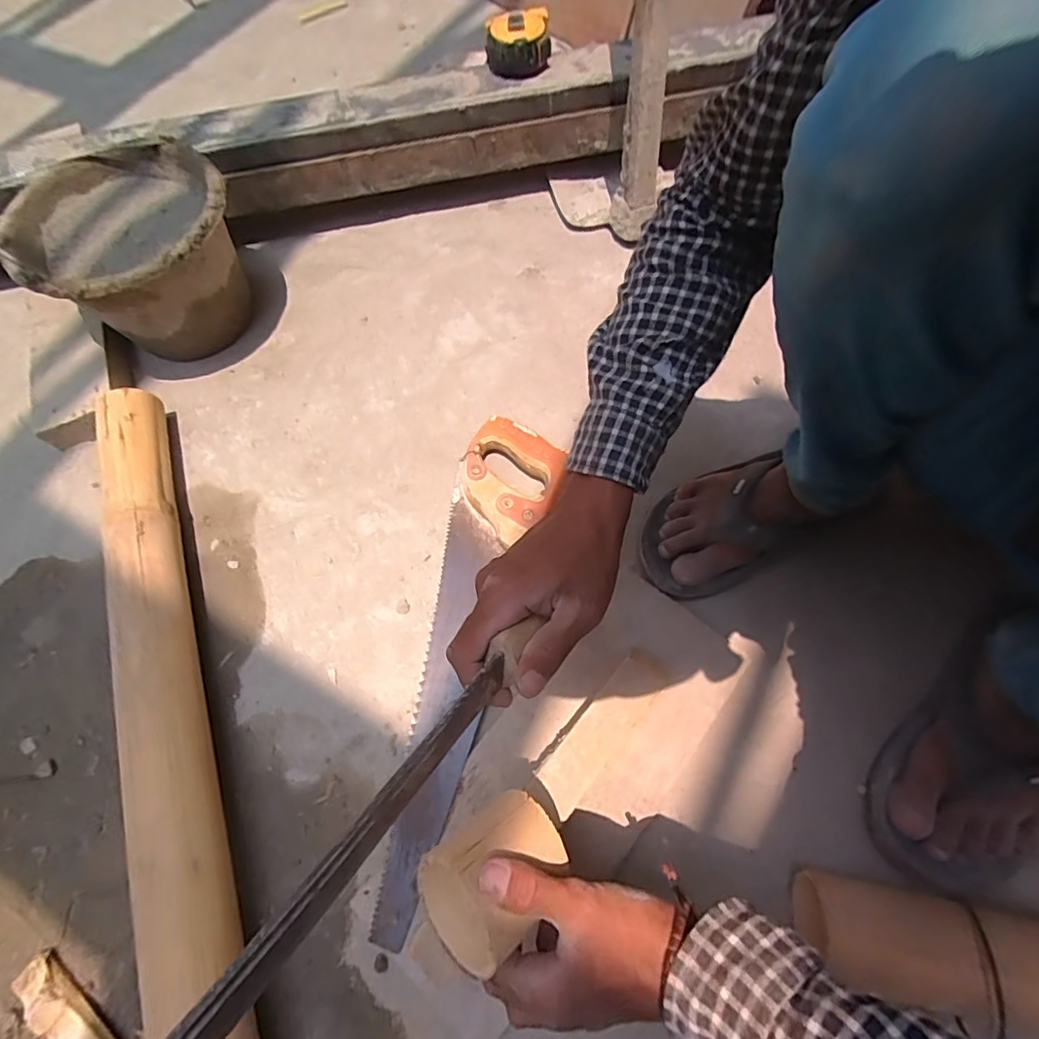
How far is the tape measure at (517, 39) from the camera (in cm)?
68.3
